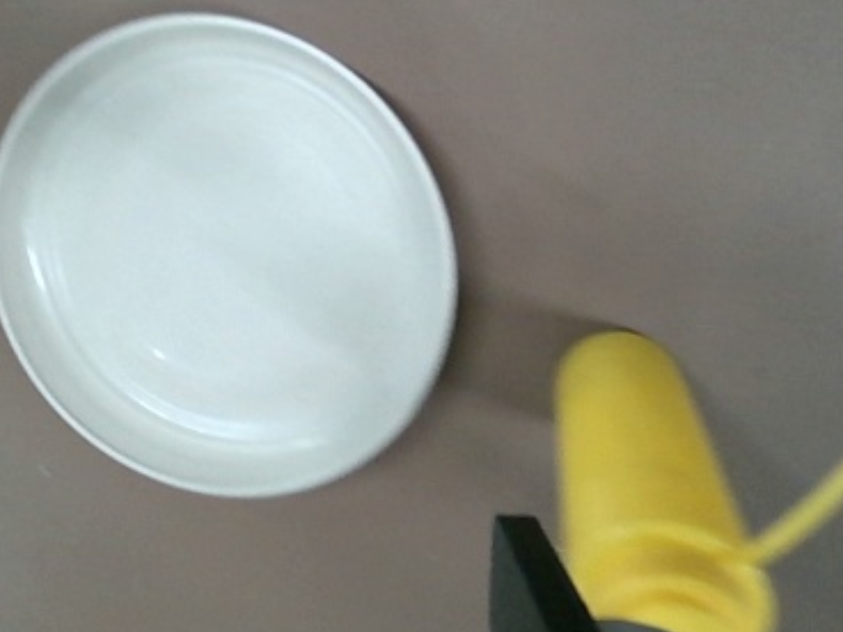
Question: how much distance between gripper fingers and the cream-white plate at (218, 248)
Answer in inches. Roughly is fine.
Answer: 8 inches

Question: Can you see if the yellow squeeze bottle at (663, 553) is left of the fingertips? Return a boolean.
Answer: False

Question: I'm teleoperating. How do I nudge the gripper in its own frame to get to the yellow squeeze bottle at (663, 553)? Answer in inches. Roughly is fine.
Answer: Right by 4 inches, down by 1 inch and forward by 2 inches

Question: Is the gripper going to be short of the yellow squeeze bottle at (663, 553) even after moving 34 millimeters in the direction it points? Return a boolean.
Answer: True

